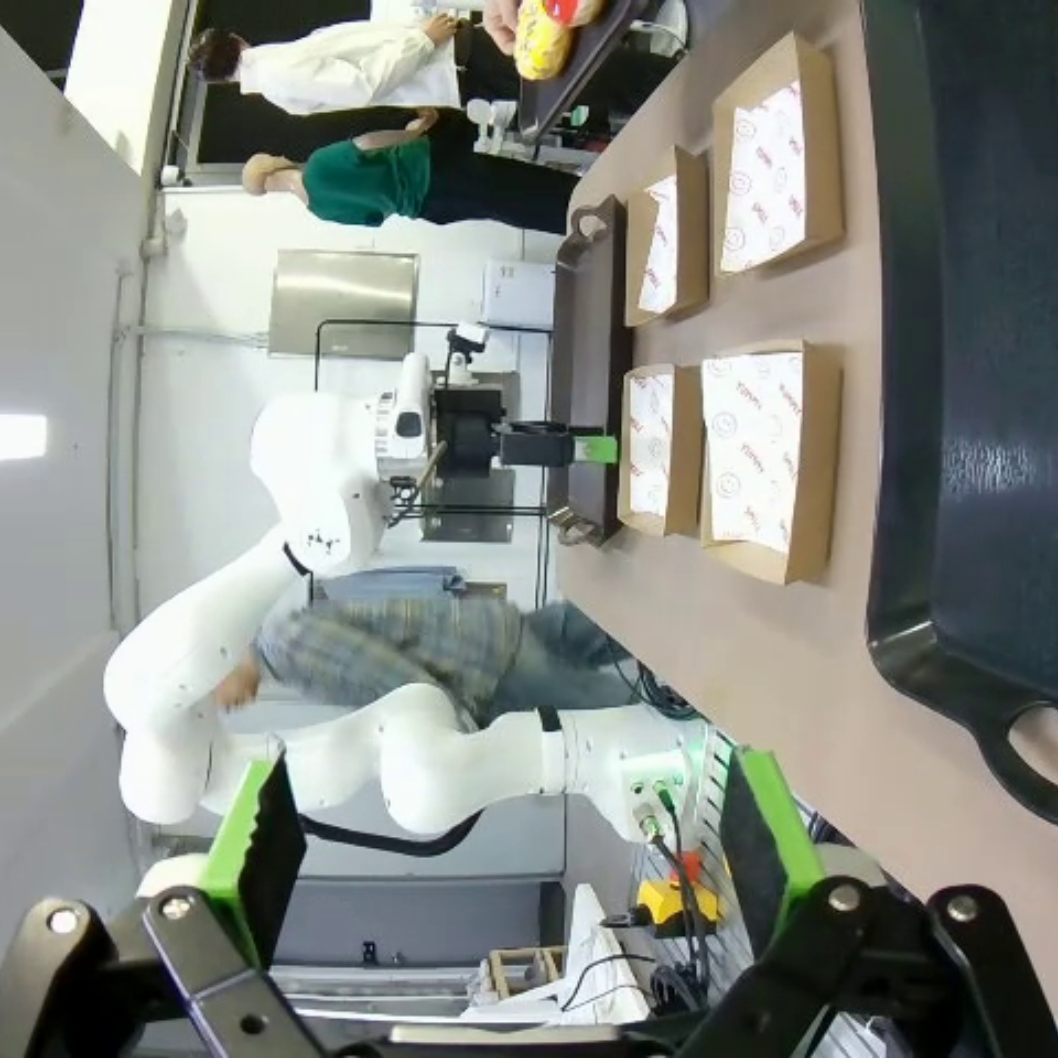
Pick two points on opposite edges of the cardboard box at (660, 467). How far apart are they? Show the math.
Real span: about 14.6 cm
Opposite edges: (657, 534), (665, 365)
Apparent span = sqrt((665 - 657)^2 + (534 - 365)^2) = 169 px
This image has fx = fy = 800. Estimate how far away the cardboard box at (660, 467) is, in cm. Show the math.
Distance from the camera = focal length * real span / apparent span = 800 * 14.6 / 169 = 69.1 cm
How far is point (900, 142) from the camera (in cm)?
32.3
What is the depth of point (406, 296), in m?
4.140
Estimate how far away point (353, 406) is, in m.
0.722
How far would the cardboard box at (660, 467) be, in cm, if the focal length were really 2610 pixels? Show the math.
Distance from the camera = focal length * real span / apparent span = 2610 * 14.6 / 169 = 225.5 cm
